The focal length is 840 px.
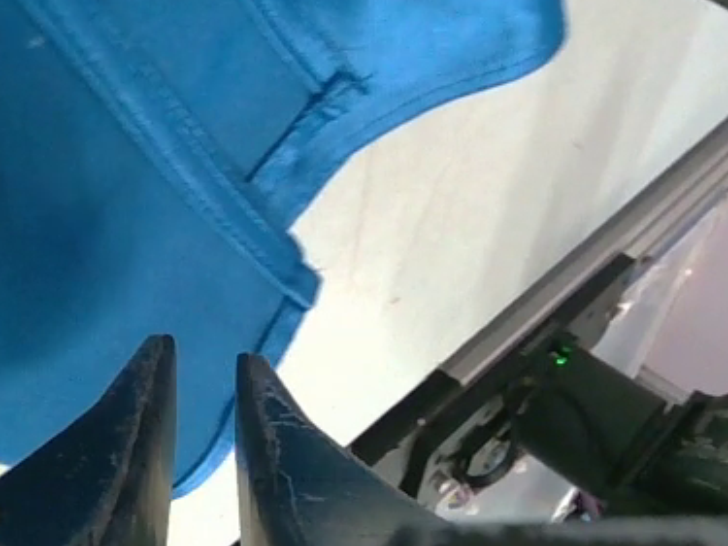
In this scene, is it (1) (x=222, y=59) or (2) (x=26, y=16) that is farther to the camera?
(1) (x=222, y=59)

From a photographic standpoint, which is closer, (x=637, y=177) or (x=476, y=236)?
(x=476, y=236)

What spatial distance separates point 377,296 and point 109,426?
189 mm

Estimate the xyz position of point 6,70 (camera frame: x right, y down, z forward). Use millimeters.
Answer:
(-52, -30, 115)

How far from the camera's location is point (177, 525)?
25.5cm

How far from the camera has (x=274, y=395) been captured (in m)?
0.116

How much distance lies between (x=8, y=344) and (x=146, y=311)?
3.1cm

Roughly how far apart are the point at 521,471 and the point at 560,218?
20.3 cm

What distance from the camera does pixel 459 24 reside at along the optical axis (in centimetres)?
18.3

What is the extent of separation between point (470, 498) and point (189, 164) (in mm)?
374

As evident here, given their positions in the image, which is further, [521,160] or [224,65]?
[521,160]

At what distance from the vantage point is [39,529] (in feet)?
0.224

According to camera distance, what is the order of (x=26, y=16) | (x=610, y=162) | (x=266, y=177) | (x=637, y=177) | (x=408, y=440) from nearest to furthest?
1. (x=26, y=16)
2. (x=266, y=177)
3. (x=408, y=440)
4. (x=610, y=162)
5. (x=637, y=177)

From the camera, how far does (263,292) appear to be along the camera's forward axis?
7.41 inches

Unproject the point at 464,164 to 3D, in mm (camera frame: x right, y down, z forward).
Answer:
(32, -36, 287)

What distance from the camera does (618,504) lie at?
1.384ft

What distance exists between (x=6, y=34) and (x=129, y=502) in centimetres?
7.3

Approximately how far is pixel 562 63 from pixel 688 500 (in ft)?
0.704

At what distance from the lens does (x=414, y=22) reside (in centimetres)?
17.7

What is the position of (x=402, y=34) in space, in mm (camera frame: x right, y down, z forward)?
(7, -50, 177)

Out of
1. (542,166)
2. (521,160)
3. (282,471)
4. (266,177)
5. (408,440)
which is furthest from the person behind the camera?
(408,440)

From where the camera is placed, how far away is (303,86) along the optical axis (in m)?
0.172

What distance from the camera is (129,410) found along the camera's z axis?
10.5cm
